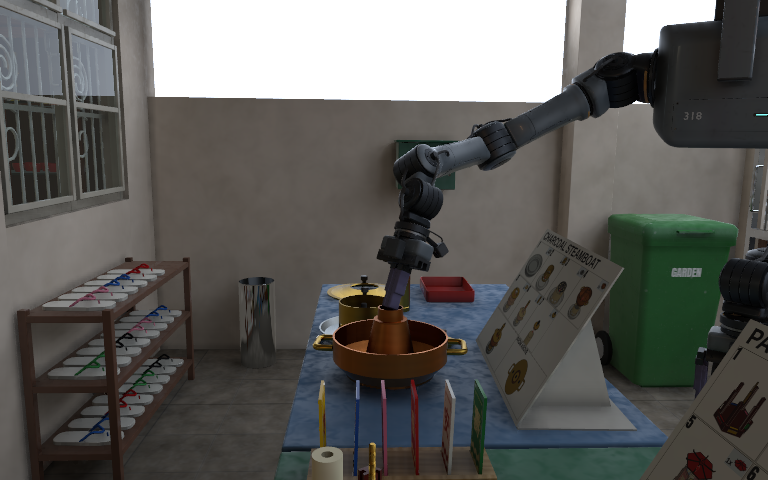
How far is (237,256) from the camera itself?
138.45 inches

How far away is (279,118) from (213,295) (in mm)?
1126

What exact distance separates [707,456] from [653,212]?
10.820 ft

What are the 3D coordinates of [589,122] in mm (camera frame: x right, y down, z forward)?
(1152, -659, 3309)

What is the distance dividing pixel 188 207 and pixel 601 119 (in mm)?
2418

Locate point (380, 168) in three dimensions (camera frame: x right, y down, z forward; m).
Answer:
(-0.021, -0.420, 3.471)

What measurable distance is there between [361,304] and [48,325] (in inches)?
61.13

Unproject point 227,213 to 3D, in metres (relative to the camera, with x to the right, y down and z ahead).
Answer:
(-0.921, -0.156, 3.473)

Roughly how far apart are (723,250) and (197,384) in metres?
2.746

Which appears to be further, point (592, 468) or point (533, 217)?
point (533, 217)

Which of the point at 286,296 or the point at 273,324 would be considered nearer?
the point at 273,324

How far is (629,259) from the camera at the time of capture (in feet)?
10.107

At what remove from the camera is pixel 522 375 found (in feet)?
3.336

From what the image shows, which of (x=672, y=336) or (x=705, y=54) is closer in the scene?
(x=705, y=54)

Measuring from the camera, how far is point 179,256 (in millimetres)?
3501

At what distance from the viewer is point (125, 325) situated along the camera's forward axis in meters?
2.763

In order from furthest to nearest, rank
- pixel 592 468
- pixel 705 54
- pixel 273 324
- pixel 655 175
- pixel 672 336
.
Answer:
pixel 655 175 > pixel 273 324 > pixel 672 336 > pixel 705 54 > pixel 592 468

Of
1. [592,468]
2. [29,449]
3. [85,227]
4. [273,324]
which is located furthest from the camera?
[273,324]

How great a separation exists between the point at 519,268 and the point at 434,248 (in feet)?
8.308

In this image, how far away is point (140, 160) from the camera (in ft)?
10.664

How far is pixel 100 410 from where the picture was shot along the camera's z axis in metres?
2.465

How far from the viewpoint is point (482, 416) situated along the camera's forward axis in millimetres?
745

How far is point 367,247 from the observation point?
3543 mm
